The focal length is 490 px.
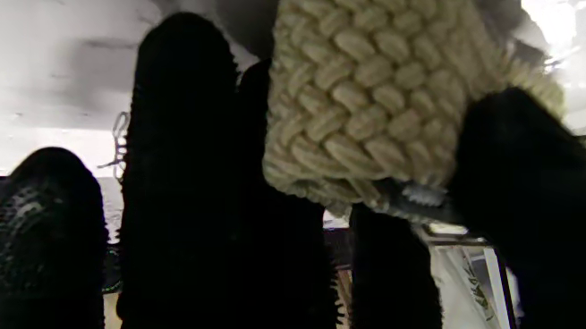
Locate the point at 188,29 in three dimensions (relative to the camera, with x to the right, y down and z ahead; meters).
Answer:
(-0.017, -0.022, 0.079)

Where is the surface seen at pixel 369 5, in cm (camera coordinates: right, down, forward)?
(1.1, -2.4, 7.4)

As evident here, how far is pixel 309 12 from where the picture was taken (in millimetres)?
76

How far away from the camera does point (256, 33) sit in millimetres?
93

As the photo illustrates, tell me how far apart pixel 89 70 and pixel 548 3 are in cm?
9.2

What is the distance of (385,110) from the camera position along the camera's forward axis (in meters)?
0.07

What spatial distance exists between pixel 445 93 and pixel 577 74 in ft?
0.28

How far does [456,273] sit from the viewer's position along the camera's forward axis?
1353 millimetres

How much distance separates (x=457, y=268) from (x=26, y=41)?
1.41 meters

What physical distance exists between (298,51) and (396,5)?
0.02m

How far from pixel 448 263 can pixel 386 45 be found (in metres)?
1.37

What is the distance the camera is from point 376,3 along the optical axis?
7.4 cm

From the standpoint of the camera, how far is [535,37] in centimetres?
11.2

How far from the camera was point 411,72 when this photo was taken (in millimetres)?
73

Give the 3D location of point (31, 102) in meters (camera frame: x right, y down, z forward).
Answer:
(-0.059, -0.014, 0.107)

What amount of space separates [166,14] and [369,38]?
0.114ft

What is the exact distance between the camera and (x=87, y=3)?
0.08m

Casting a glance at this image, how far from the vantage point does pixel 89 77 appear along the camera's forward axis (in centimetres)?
10.0
